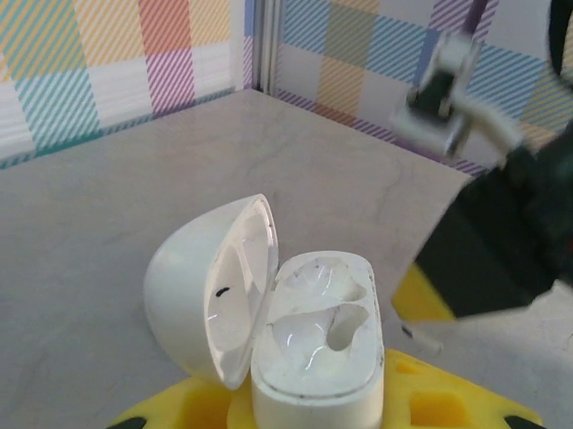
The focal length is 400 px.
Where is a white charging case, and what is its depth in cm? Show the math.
Position in the image: (300, 324)
Endpoints: (182, 227), (381, 416)
Apparent size = sqrt((381 - 182)^2 + (416 - 227)^2) = 274 px
True size ≈ 4.2 cm
Distance = focal length * true size / apparent size = 400 * 4.2 / 274 = 6.1 cm
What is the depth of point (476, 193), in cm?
18.9
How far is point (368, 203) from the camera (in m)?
0.494
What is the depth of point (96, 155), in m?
0.492
